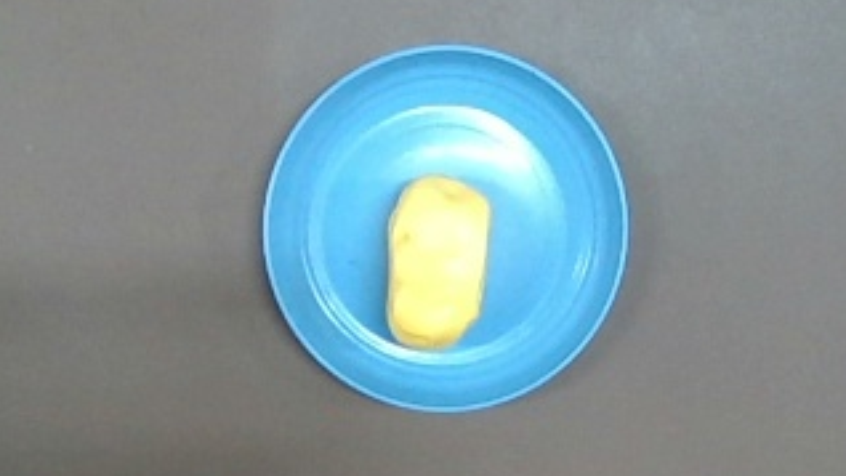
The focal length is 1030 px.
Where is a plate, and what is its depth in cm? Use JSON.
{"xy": [464, 113], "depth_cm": 55.8}
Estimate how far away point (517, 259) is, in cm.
57.9
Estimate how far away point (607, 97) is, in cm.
56.1
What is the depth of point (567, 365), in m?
0.596
